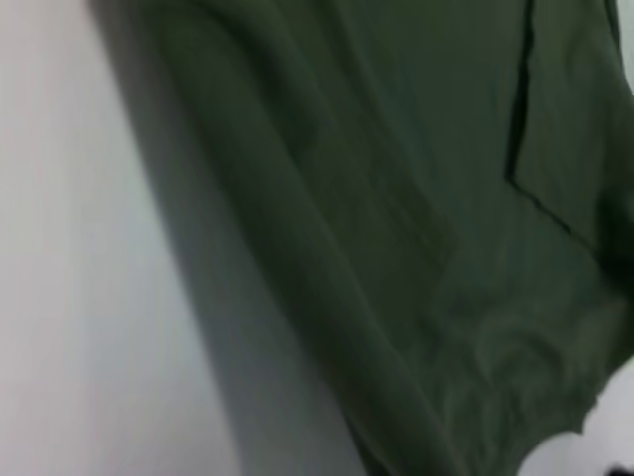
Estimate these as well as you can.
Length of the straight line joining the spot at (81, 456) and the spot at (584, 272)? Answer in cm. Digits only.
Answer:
37
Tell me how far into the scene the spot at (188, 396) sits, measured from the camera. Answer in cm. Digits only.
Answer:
26
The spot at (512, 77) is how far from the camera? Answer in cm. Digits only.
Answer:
39
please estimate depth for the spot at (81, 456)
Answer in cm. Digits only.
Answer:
22
